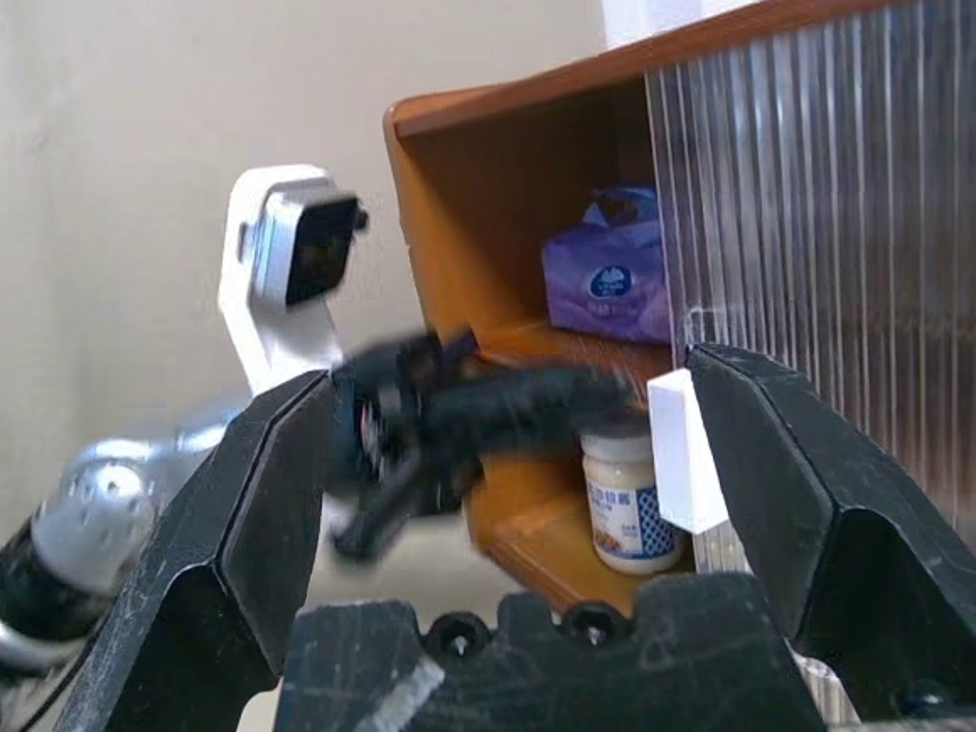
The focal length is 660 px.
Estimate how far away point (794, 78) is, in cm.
20.2
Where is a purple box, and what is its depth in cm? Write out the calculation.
Pixel: (602, 267)
Endpoints: (596, 196), (610, 336)
Size in pixels = √((610 − 596)² + (336 − 196)²) = 141 px
Actual size ≈ 9.0 cm
Depth = focal length × actual size ÷ size in pixels = 660 × 9.0 ÷ 141 = 42.1 cm
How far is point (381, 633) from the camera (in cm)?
6.2
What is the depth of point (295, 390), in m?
0.098
